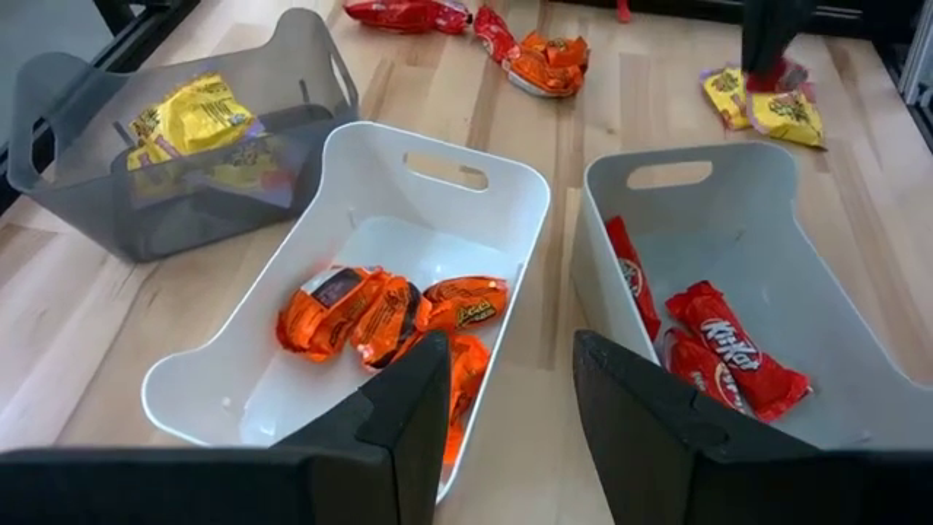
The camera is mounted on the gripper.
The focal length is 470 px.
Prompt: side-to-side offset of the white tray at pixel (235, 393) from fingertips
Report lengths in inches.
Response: left: 5.5 in

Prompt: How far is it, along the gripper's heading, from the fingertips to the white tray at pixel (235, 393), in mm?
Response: 121 mm

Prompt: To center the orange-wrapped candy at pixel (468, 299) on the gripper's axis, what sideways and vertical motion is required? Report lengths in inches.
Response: left: 0.5 in, then down: 2.4 in

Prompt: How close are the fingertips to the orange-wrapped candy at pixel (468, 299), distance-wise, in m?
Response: 0.178 m

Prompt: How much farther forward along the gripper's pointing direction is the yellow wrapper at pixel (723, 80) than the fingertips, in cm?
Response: 37.4 cm

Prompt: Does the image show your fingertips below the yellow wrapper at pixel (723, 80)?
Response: yes

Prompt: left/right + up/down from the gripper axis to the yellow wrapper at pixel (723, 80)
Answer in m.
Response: right: 0.224 m, then up: 0.069 m

